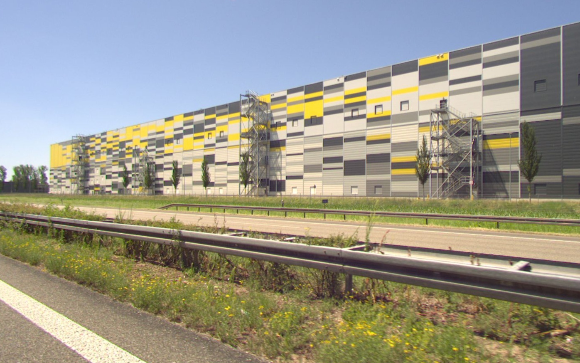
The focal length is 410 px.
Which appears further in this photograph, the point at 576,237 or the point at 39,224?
the point at 576,237

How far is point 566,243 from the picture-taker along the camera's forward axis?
1433cm

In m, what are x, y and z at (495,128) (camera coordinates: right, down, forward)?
(36.89, -9.25, 72.02)

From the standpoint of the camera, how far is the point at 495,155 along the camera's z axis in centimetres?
7195

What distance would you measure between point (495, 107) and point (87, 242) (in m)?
75.5

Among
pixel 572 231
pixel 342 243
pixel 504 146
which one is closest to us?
pixel 342 243

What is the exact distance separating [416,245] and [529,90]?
227 feet

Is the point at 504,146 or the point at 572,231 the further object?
the point at 504,146

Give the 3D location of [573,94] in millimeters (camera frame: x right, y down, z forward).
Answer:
(45476, -13574, 63773)

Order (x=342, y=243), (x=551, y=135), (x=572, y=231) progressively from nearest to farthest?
(x=342, y=243) < (x=572, y=231) < (x=551, y=135)

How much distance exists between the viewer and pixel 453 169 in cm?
7679

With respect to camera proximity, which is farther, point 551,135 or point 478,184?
point 478,184

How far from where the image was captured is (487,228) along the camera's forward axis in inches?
909

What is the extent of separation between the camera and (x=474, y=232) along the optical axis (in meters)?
20.2

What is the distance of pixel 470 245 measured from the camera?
13009 mm

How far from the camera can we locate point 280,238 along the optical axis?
14165 mm

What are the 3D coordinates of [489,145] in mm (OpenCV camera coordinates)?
(36132, -6304, 72611)

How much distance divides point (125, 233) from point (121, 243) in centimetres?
274

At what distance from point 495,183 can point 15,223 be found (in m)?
73.0

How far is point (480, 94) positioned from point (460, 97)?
3654mm

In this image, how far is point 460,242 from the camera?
573 inches

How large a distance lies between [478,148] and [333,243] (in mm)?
69811

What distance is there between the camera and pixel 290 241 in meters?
13.3
